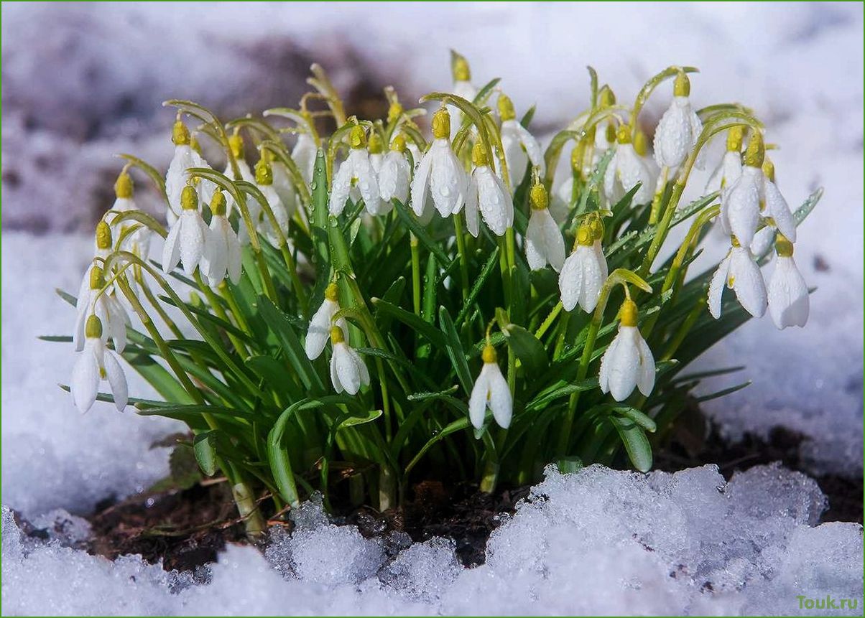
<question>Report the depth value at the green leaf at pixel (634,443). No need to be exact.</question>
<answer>Close to 39 centimeters.</answer>
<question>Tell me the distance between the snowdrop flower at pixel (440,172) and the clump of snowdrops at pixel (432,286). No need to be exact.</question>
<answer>Approximately 5 centimeters.</answer>
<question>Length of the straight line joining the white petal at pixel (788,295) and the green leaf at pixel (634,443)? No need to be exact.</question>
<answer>About 6 centimeters apart.</answer>
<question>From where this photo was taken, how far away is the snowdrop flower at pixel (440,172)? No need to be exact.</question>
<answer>Close to 36 centimeters.</answer>
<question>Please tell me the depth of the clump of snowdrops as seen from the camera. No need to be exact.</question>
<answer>I'd estimate 40 centimeters.</answer>
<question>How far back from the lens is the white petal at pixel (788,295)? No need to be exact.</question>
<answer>It's about 36 centimeters away.</answer>
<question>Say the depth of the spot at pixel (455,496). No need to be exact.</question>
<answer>Looks like 43 centimeters.</answer>
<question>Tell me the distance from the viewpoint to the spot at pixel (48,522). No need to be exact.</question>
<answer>About 48 centimeters.</answer>
